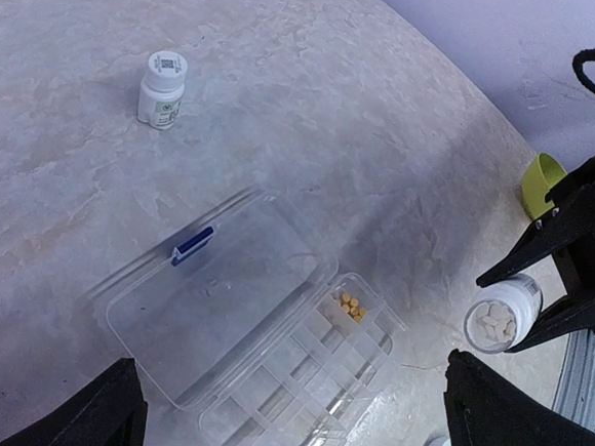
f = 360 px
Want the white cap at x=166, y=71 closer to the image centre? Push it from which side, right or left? left
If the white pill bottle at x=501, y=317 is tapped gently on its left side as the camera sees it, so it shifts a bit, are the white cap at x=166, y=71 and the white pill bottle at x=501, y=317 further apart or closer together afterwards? further apart
